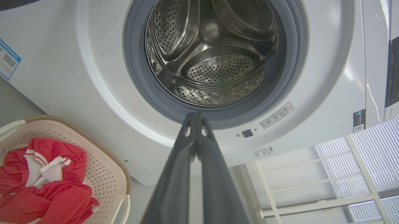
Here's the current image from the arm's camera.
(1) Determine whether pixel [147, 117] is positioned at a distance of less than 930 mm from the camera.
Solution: yep
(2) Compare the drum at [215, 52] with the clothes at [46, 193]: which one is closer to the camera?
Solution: The clothes, I think.
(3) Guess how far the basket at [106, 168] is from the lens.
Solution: Looks like 428 mm.
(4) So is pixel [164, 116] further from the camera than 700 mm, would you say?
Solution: nope
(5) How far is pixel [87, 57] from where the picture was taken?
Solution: 309 mm.
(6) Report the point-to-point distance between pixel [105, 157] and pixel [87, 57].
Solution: About 261 mm.
